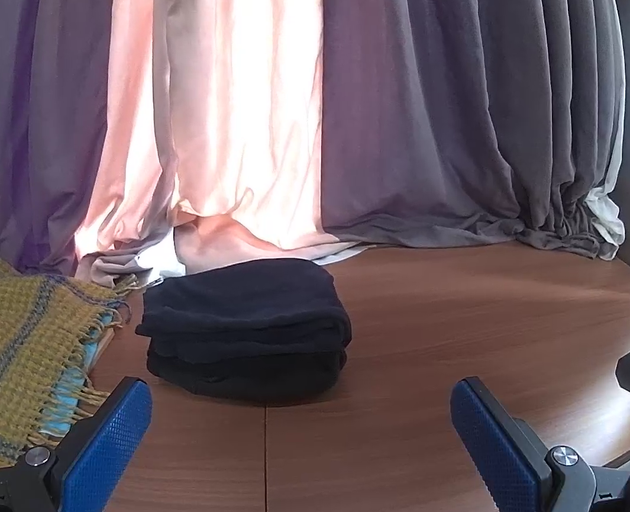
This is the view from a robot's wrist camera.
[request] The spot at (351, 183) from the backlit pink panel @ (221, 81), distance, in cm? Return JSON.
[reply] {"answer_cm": 34}
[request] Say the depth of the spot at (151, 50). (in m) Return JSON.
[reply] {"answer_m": 0.55}
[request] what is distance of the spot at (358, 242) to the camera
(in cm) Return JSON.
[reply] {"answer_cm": 83}
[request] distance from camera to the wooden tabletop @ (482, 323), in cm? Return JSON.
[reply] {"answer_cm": 56}
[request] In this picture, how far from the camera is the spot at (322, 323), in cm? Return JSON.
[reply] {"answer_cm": 44}
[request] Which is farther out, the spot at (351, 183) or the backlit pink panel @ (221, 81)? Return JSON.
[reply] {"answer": "spot at (351, 183)"}
